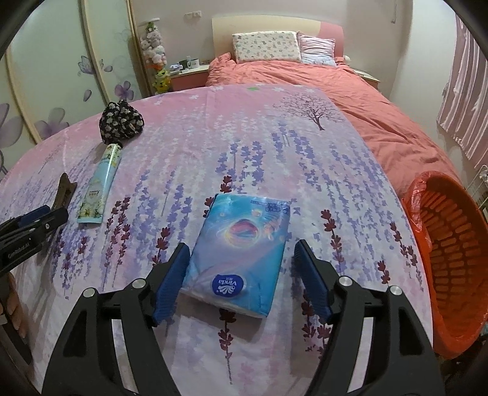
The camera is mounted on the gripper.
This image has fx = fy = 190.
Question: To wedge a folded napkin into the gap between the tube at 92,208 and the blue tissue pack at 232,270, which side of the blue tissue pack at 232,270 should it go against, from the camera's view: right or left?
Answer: left

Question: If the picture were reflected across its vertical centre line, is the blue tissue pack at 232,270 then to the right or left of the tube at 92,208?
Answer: left

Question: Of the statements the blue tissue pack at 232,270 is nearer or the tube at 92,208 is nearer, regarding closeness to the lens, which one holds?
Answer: the blue tissue pack is nearer

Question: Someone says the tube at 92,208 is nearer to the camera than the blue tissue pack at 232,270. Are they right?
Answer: no

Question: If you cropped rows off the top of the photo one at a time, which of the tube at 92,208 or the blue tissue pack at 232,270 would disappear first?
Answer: the tube

